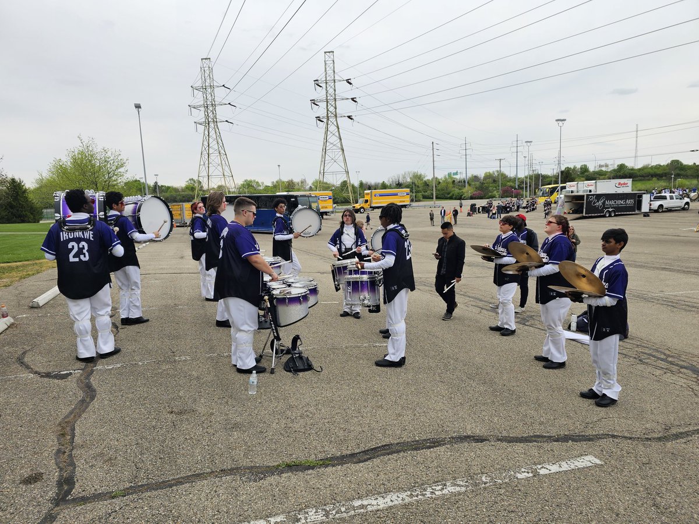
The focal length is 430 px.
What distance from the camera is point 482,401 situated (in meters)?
4.60

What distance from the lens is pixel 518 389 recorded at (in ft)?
16.0

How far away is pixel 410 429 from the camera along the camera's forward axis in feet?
13.2

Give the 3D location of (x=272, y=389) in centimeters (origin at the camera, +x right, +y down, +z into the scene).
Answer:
(-88, 147, 493)

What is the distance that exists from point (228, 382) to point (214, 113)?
181ft

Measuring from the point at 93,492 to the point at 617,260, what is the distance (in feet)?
16.8

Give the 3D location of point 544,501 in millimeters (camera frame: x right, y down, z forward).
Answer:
(1384, 1698, 3035)

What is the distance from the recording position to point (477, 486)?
126 inches

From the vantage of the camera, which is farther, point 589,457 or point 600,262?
point 600,262

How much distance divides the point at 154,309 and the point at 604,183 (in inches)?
1949

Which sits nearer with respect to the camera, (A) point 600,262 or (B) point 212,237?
(A) point 600,262

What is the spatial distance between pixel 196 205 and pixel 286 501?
6899 millimetres

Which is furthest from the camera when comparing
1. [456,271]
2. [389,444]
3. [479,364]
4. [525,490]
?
[456,271]

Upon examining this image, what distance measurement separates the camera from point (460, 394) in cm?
477

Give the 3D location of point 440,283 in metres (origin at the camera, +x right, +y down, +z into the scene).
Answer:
(1.69, 0.40, 7.99)

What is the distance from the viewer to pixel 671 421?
4.14m

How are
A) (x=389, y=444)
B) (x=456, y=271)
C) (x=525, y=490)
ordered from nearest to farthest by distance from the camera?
(x=525, y=490) → (x=389, y=444) → (x=456, y=271)

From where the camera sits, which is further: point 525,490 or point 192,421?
point 192,421

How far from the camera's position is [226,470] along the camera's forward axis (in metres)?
3.41

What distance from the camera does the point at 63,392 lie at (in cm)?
484

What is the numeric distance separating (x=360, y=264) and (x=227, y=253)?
1648mm

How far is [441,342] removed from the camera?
260 inches

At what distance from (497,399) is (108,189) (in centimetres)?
4360
